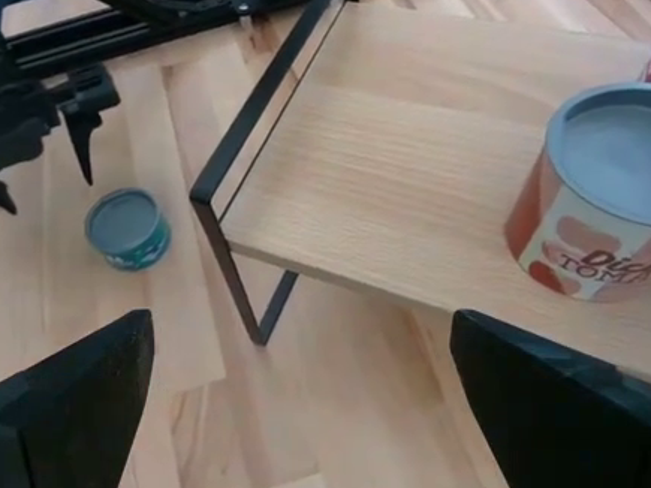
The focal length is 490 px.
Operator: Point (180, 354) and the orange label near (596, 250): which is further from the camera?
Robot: point (180, 354)
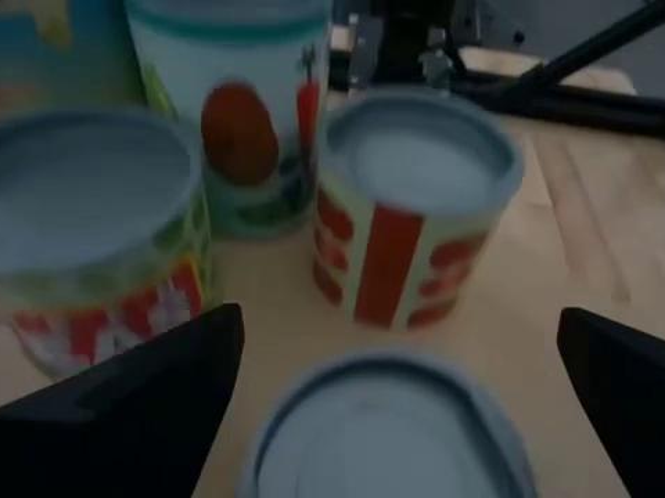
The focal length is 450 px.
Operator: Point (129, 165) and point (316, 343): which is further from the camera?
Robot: point (316, 343)
